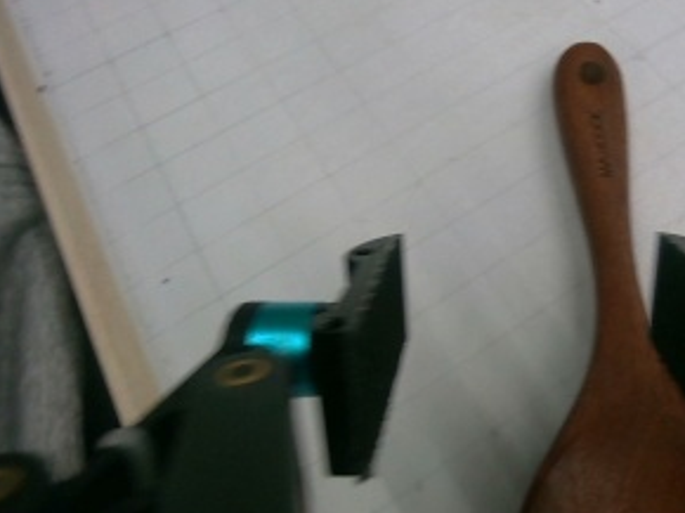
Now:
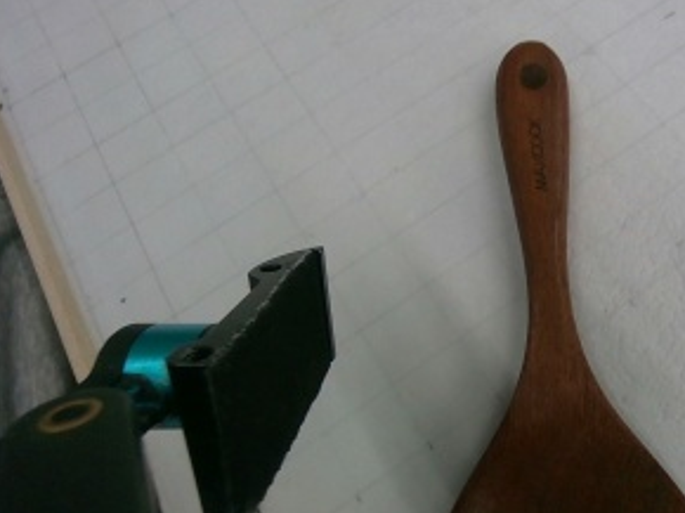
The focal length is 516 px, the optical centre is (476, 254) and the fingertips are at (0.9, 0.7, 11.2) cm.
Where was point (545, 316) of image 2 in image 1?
[618, 297]
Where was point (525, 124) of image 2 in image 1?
[586, 116]
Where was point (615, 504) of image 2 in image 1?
out of view
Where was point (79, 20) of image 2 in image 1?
[127, 10]
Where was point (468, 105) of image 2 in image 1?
[521, 102]
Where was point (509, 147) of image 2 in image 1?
[570, 138]
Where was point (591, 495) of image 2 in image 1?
[672, 479]
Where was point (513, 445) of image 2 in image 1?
[591, 426]
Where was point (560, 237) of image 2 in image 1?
[626, 223]
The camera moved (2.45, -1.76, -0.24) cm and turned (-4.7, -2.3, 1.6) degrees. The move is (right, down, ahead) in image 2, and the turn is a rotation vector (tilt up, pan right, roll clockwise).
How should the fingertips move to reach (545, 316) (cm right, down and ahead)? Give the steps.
Match in image 1: (618, 297)
Lens distortion: small
Corrected for the turn = (618, 297) rotated by (4.7, 2.3, -1.6) degrees = (641, 251)
Shift in x = 641 - 545 = 96 px
Pixels from centre = 641 - 476 = 165 px
Depth = (focal length · move right - pixels from centre · move ahead) / shift = (516 · 2.45 - 165 · (-0.24)) / 96 = (1264.2 - (-39.6)) / 96 = 1303.8 / 96 = 13.6 cm
Right of the camera = (x - centre x) · depth / focal length = (545 - 476) · 13.6 / 516 = 1.8 cm
Down from the camera = (y - centre y) · depth / focal length = (316 - 254) · 13.6 / 516 = 1.6 cm
Offset = (right, down, depth) - fingertips = (1.8, 1.6, 13.6) - (0.9, 0.7, 11.2) = (0.9, 0.9, 2.4) cm
Between the fingers? no
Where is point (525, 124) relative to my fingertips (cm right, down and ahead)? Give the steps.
Match in image 1: (586, 116)
Lens distortion: small
Corrected for the turn = (586, 116) rotated by (4.7, 2.3, -1.6) degrees = (606, 65)
Shift in x = 606 - 525 = 81 px
Pixels from centre = 606 - 476 = 130 px
Depth = (focal length · move right - pixels from centre · move ahead) / shift = (516 · 2.45 - 130 · (-0.24)) / 81 = (1264.2 - (-31.2)) / 81 = 1295.4 / 81 = 16.0 cm
Right of the camera = (x - centre x) · depth / focal length = (525 - 476) · 16.0 / 516 = 1.5 cm
Down from the camera = (y - centre y) · depth / focal length = (124 - 254) · 16.0 / 516 = -4.0 cm
Offset = (right, down, depth) - fingertips = (1.5, -4.0, 16.0) - (0.9, 0.7, 11.2) = (0.6, -4.7, 4.8) cm
Between the fingers? no
